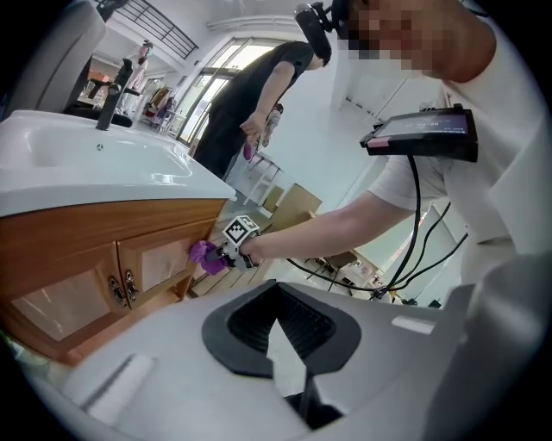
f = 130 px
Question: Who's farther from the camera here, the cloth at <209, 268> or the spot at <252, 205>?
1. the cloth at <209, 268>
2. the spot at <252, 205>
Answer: 2.

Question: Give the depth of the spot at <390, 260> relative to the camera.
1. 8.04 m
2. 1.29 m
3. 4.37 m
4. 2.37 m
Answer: 4.

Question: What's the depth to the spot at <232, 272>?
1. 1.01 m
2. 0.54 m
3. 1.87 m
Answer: 1.

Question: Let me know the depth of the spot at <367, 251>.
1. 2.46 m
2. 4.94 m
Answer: 1.

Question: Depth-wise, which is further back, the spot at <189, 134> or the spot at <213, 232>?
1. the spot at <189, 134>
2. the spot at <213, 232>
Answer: 1.

